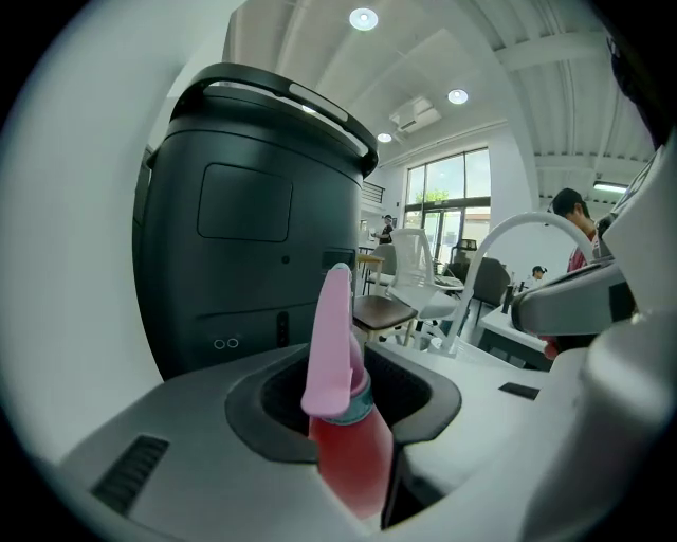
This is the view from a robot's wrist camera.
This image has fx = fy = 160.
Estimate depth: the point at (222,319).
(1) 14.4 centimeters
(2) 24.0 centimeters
(2) 24.0 centimeters
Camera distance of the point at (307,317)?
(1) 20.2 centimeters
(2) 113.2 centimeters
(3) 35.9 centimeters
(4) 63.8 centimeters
(3) 35.9 centimeters
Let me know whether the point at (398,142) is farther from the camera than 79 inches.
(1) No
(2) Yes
(2) Yes
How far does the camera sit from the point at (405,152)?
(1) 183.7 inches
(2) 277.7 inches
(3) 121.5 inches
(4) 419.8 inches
(1) 183.7 inches
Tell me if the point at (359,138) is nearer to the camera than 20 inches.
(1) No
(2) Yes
(2) Yes
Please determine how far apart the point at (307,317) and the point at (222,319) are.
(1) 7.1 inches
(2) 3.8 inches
(1) 7.1 inches
